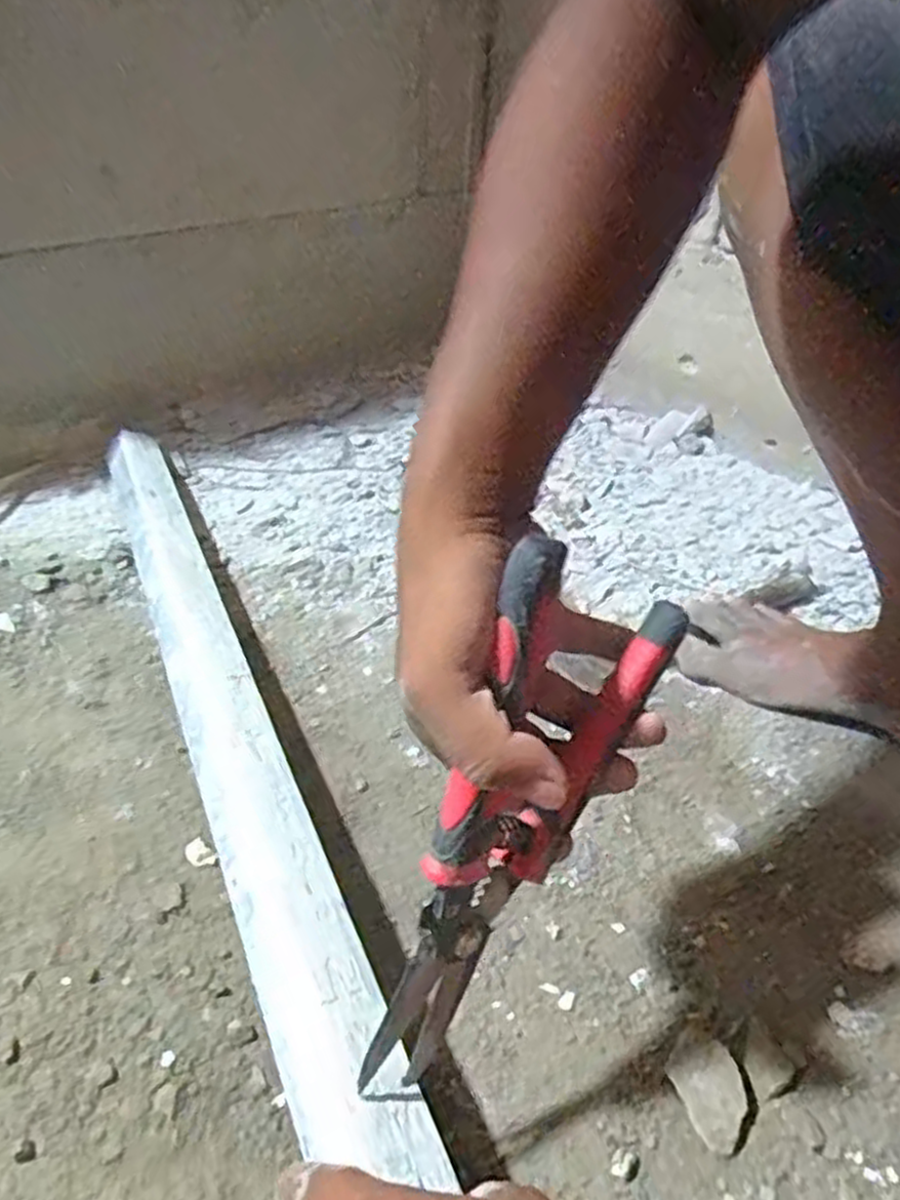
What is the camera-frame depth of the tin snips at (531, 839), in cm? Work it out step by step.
Edge pixels: (654, 603), (415, 1082)
Physical span across the view ≈ 20.1 cm
Span in the image = √((654 - 415)² + (1082 - 603)²) = 535 px
Focal length ≈ 790 px
Distance = focal length × physical span / span in the image = 790 × 20.1 / 535 = 29.7 cm
